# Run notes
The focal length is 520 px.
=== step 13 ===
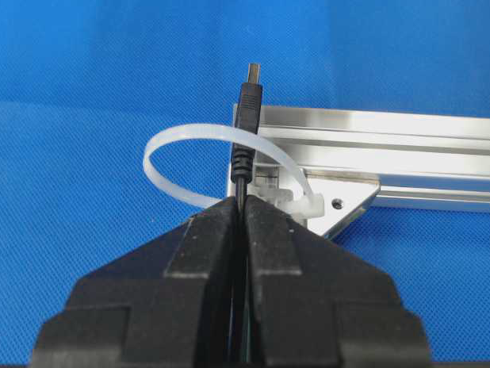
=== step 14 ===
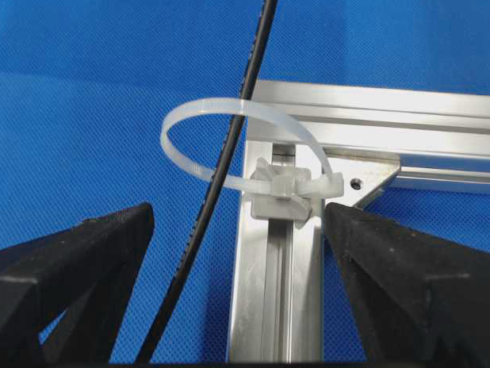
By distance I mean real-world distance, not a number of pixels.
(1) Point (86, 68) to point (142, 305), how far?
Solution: Approx. 109 mm
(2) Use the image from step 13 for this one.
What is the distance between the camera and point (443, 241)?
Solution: Approx. 205 mm
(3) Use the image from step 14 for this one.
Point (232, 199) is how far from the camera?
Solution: Approx. 201 mm
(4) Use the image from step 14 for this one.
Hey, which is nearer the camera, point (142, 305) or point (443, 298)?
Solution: Point (443, 298)
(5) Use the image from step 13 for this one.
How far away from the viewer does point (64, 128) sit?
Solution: Approx. 225 mm
